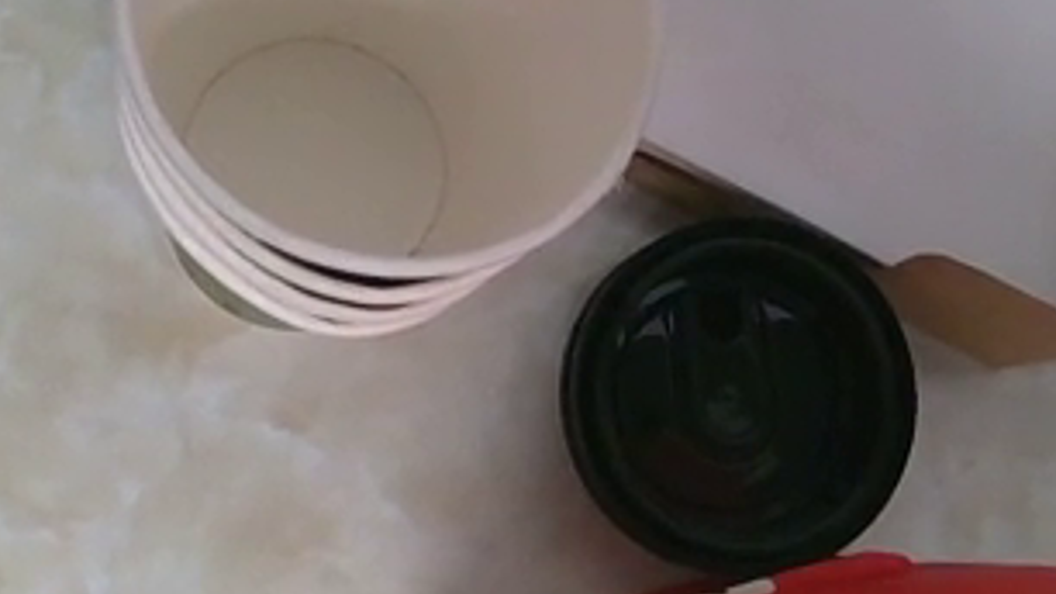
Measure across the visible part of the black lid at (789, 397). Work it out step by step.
True size ≈ 9.2 cm
Edges: (564, 397), (912, 397)
Size in the image = 912 − 564 = 348 px
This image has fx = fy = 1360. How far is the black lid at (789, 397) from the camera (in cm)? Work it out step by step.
Depth = focal length × true size ÷ size in the image = 1360 × 9.2 ÷ 348 = 36.0 cm
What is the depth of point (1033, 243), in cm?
38.3
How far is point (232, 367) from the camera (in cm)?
34.7
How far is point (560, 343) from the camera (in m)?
0.371
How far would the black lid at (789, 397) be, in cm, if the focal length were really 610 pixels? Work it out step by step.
Depth = focal length × true size ÷ size in the image = 610 × 9.2 ÷ 348 = 16.1 cm
